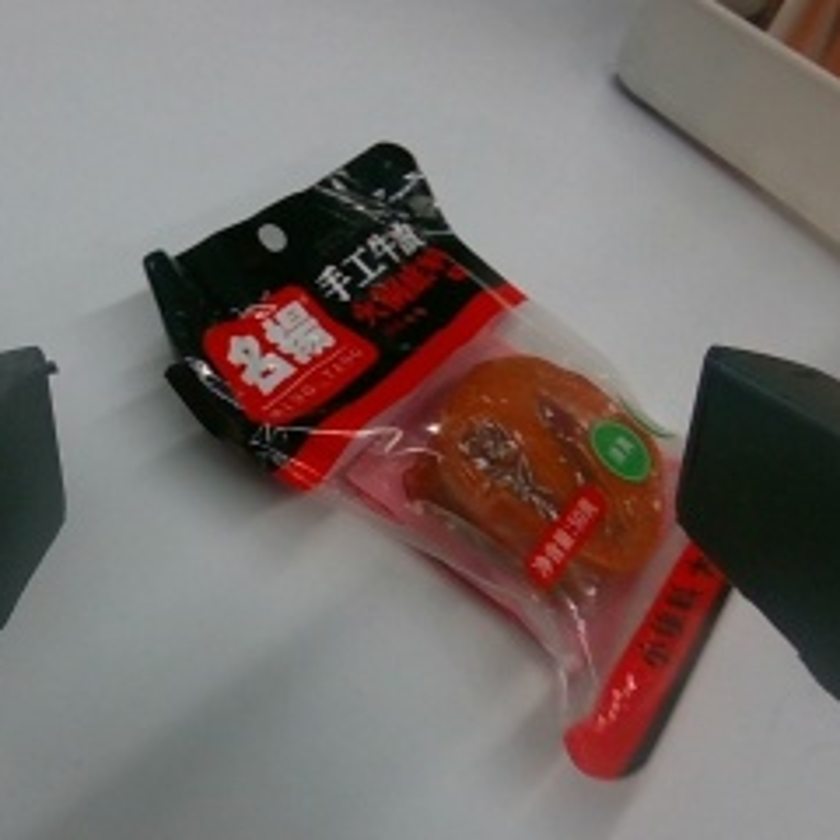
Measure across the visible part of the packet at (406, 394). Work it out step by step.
Actual span ≈ 15.2 cm
Edge pixels: (242, 221), (680, 683)
Apparent span = √((680 − 242)² + (683 − 221)²) = 637 px
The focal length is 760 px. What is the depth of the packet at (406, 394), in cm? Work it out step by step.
Distance from the camera = focal length × actual span ÷ apparent span = 760 × 15.2 ÷ 637 = 18.1 cm
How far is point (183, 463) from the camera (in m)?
0.178
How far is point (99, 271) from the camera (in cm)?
20.7
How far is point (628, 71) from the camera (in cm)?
32.6
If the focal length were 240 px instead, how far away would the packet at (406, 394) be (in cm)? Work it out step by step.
Distance from the camera = focal length × actual span ÷ apparent span = 240 × 15.2 ÷ 637 = 5.7 cm
